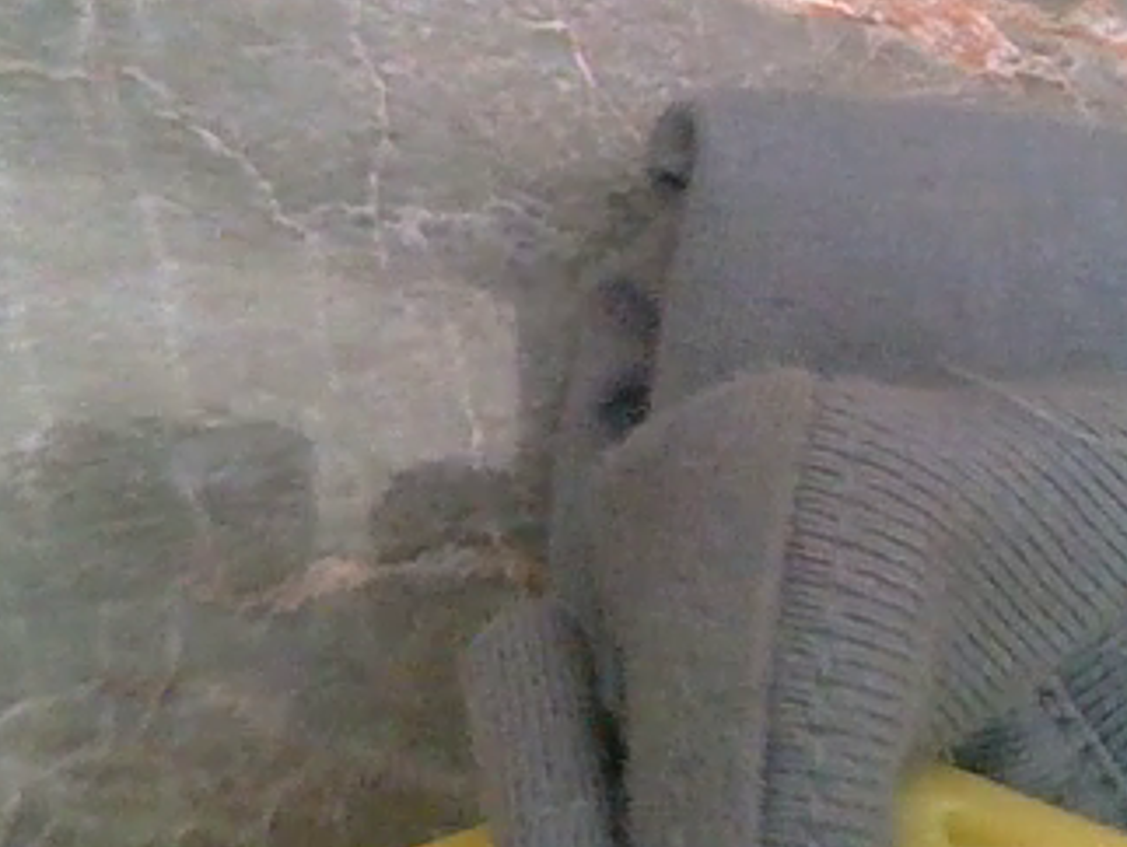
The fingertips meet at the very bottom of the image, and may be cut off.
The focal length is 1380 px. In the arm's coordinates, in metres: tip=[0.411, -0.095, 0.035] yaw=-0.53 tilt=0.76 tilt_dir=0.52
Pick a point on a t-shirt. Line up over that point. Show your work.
T-shirt: pixel (764, 642)
Where the gripper would land: (604, 793)
Offset right in the image ≈ -0.007 m, ignoring height (the point only appears right of the landing spot because of the viewpoint)
Offset up in the image ≈ 0.013 m
Image right, in the arm's axes = (cos(yaw), sin(yaw)) = (cos(-0.53), sin(-0.53)) = (0.863, -0.506)
Image up, in the arm's axes = (-sin(yaw), cos(yaw)) = (0.506, 0.863)
Move = offset right × image right + offset up × image up = -0.007 × (0.863, -0.506) + 0.013 × (0.506, 0.863) = (0.001, 0.015) m
Goal = tip + move = (0.411, -0.095) + (0.001, 0.015) = (0.412, -0.080) m
Distance to move = √(0.001² + 0.015²) = 0.015 m
Already lined up (within 0.02 m)? 0.015 < 0.02, so yes
